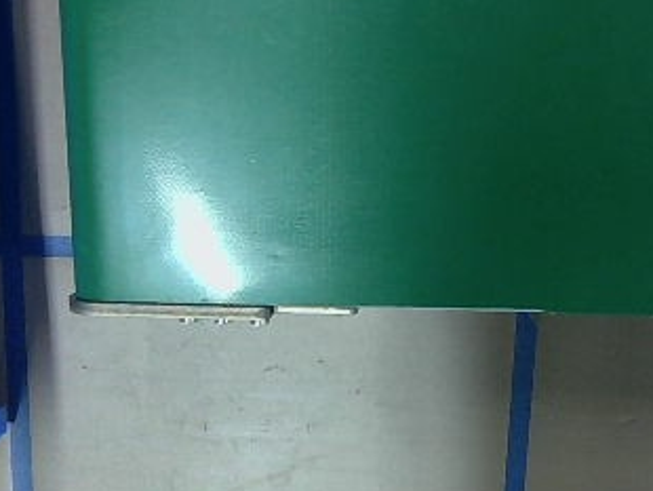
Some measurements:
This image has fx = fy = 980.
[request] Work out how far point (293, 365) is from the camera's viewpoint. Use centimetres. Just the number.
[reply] 46.5
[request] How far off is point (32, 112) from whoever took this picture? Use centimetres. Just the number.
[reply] 45.8
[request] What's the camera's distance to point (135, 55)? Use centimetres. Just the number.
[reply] 37.9
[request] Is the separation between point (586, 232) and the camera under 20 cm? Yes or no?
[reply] no
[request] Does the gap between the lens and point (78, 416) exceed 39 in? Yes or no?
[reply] no
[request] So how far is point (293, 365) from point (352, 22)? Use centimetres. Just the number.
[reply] 17.2
